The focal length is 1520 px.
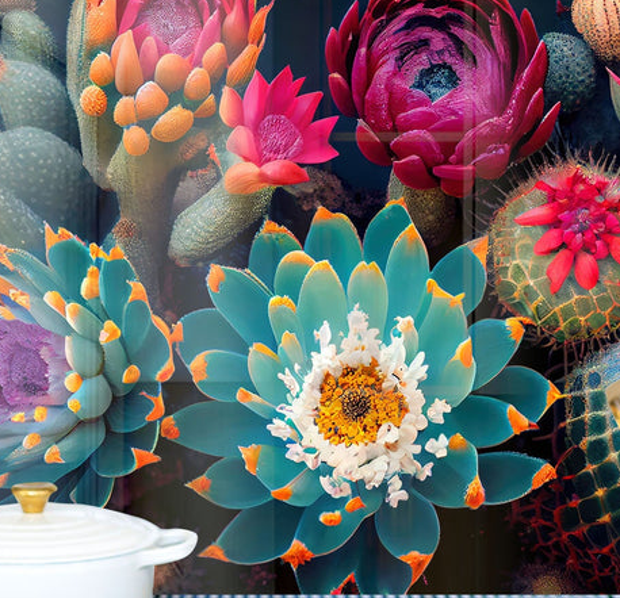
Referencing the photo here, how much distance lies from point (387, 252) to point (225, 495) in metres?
0.40

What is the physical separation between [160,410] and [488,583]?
0.51 meters

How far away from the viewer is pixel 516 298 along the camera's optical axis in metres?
2.08

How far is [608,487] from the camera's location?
2.11 m

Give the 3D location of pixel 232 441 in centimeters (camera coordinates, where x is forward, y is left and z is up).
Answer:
(209, 11, -20)

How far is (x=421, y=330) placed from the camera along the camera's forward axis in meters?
2.08

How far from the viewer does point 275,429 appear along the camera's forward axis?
6.85 feet

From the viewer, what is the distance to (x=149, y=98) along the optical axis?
6.74ft

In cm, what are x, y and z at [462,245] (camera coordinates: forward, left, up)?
(208, -21, 7)

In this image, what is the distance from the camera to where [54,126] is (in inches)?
80.9

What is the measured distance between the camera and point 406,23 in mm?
2052

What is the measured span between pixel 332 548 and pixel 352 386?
0.23 m

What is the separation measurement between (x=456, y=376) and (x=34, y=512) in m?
0.63

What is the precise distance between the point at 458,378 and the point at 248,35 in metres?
0.55

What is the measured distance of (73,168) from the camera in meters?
2.06

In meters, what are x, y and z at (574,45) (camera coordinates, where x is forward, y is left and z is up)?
(2.06, -0.36, 0.34)

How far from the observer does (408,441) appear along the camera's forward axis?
2.09 m

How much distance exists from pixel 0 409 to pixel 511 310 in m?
0.71
